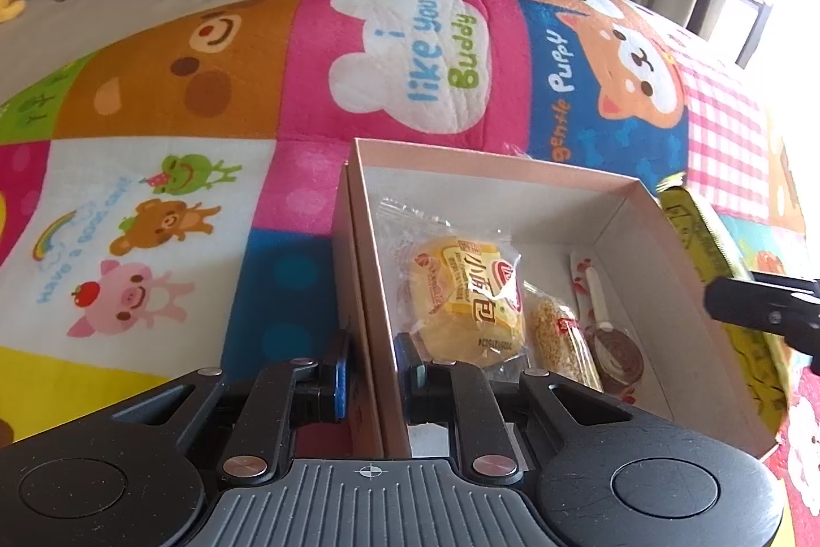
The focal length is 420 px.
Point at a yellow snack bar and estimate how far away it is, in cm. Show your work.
Location: (466, 302)
Edge pixels: (412, 308), (519, 295)
Span in pixels = √((519 − 412)² + (308 − 295)²) = 108 px
True span ≈ 4.8 cm
Depth = focal length × true span ÷ span in pixels = 420 × 4.8 ÷ 108 = 18.7 cm
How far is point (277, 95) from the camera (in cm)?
29.9
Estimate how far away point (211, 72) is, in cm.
28.9
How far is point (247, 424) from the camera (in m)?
0.07
